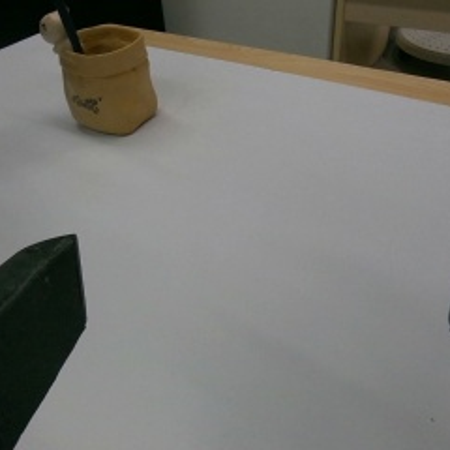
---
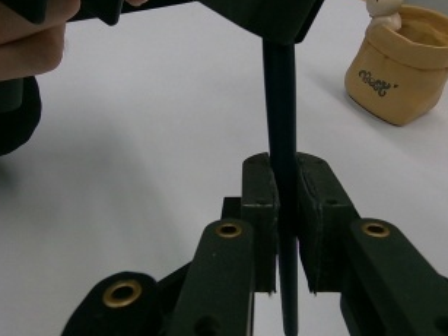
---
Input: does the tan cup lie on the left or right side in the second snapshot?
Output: Right.
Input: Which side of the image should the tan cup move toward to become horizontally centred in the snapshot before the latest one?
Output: Right.
